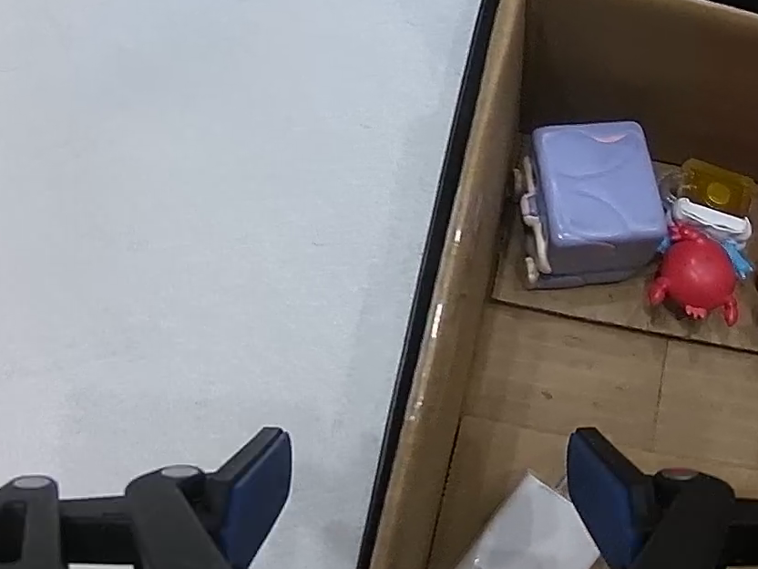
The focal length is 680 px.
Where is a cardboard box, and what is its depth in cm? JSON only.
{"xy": [749, 93], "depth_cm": 19.3}
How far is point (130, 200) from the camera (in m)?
0.276
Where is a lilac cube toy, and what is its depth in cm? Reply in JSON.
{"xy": [592, 212], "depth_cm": 19.9}
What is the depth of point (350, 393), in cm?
24.5
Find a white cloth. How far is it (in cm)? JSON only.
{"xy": [76, 188], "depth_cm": 28.0}
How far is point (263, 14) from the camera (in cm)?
29.9
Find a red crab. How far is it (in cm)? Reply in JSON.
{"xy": [693, 278], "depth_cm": 21.0}
